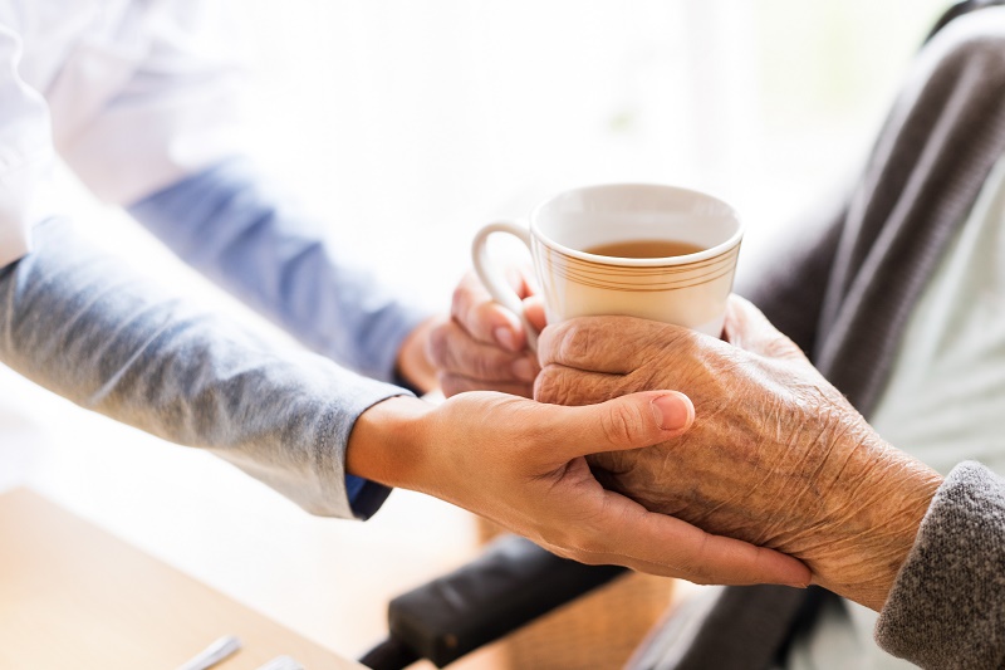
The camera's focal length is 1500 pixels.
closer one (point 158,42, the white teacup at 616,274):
The white teacup at 616,274
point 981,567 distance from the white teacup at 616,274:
0.180m
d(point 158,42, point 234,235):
0.116m
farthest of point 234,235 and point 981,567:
Point 234,235
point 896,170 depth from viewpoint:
0.816m
